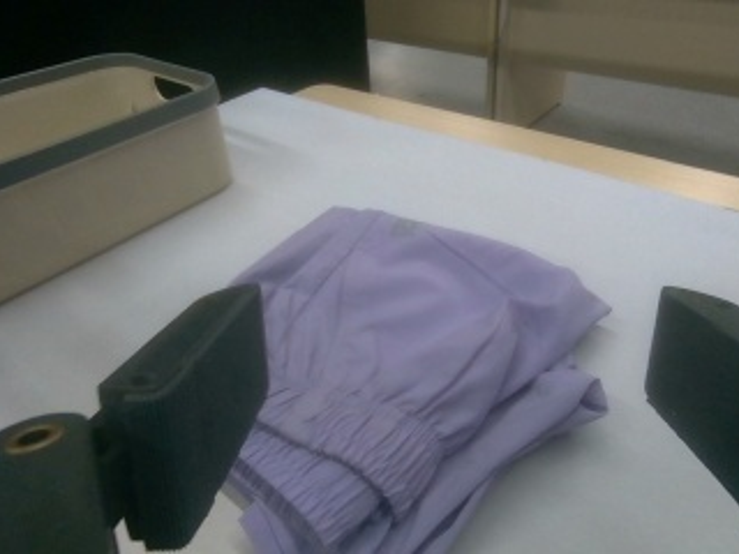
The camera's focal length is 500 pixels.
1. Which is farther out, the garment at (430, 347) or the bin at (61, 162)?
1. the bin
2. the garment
1
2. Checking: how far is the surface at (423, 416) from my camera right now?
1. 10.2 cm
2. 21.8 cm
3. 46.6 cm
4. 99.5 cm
2
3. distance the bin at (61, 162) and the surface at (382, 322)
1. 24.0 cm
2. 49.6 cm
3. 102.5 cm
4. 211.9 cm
1
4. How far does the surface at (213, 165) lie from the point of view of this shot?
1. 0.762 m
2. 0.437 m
2
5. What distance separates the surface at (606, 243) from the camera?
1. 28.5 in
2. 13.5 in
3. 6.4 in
2
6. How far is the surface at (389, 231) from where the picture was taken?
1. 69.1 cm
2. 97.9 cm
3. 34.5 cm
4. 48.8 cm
3
